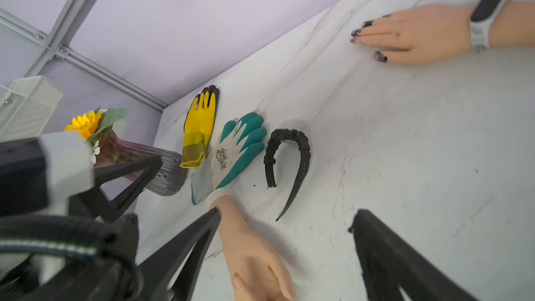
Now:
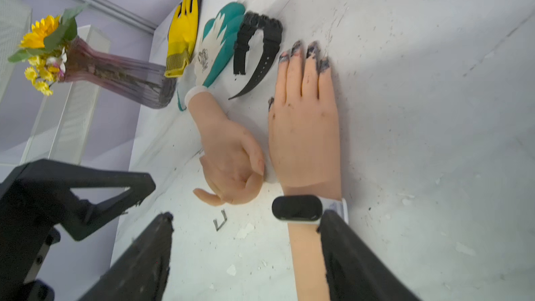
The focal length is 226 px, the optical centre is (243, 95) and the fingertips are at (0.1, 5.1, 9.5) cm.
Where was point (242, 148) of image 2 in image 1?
[270, 267]
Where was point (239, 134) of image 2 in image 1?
[266, 252]
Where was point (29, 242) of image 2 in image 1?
out of view
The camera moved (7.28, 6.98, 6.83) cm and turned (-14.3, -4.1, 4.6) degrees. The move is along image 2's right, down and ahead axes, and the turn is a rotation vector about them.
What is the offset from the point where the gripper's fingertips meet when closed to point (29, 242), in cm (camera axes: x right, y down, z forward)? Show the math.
In image 1: out of view, so can't triangulate
Depth ≈ 14.7 cm
Right of the camera ≈ -14.0 cm
Down from the camera ≈ 9.0 cm
From the fingertips = (right, down, depth) - fingertips = (-14.0, 9.0, 14.7) - (0.1, 5.1, 9.5) = (-14.1, 3.9, 5.2) cm
Would closing now pinch that exact spot? no
